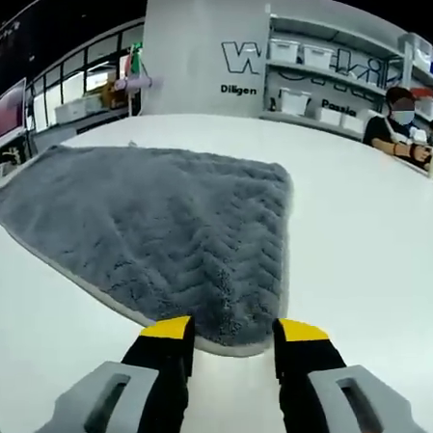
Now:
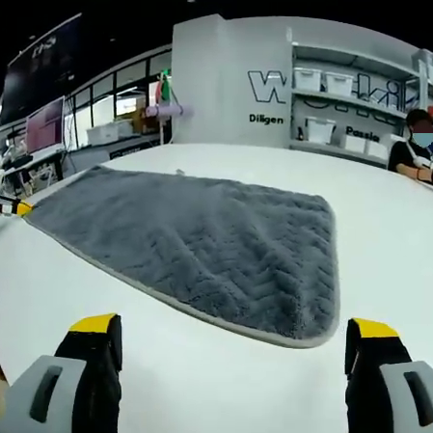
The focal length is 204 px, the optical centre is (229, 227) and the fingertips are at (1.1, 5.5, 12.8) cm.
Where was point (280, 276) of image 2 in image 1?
[207, 261]
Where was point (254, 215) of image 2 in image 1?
[194, 185]
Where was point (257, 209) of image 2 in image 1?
[200, 179]
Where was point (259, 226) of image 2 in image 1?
[198, 198]
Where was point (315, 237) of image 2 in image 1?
[263, 211]
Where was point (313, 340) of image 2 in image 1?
[251, 347]
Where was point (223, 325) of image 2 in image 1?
[142, 322]
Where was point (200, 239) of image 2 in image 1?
[131, 216]
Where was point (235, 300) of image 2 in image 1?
[156, 291]
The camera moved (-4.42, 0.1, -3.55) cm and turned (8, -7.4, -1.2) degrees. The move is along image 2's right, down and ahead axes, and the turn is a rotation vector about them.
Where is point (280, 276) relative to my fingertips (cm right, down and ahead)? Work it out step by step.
Same point in image 1: (207, 261)
Lens distortion: small
Without the rotation = (207, 261) rotated by (-8, 7.4, 1.2) degrees = (232, 291)
Disparity in x = 232 − 280 = -48 px
Pixels from centre = 232 − 229 = 3 px
Depth = (focal length × move right − pixels from centre × move ahead) / disparity = (204 × (-4.42) − 3 × (-3.55)) / (-48) = (-901.68 − (-10.65)) / (-48) = -891.03 / (-48) = 18.6 cm
Right of the camera ≈ 4.8 cm
Down from the camera ≈ 4.7 cm
Offset = (right, down, depth) − fingertips = (4.8, 4.7, 18.6) − (1.1, 5.5, 12.8) = (3.7, -0.8, 5.8) cm
Between the fingers? no
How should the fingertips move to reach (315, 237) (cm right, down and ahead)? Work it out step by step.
Same point in image 1: (263, 211)
Lens distortion: too large to triangulate
Estimated depth ≈ 25.6 cm
Right of the camera ≈ 11.5 cm
Down from the camera ≈ 1.4 cm
Offset = (right, down, depth) − fingertips = (11.5, 1.4, 25.6) − (1.1, 5.5, 12.8) = (10.4, -4.1, 12.8) cm
Between the fingers? no
